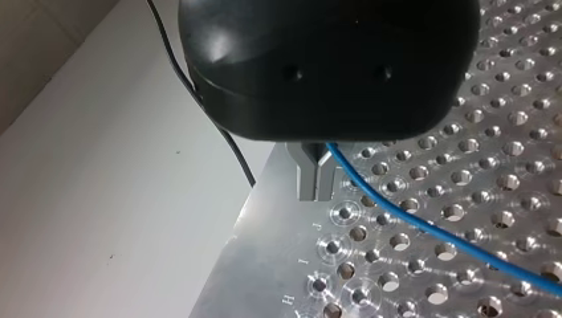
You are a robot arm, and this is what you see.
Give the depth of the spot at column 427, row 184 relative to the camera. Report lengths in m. 0.201 meters
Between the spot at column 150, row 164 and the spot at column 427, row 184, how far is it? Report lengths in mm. 1335 millimeters
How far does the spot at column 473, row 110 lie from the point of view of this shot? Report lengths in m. 0.217 meters
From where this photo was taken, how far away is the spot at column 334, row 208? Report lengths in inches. 8.4 inches
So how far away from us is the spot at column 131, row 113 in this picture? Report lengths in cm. 167.4 centimeters
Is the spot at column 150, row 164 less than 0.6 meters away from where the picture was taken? no
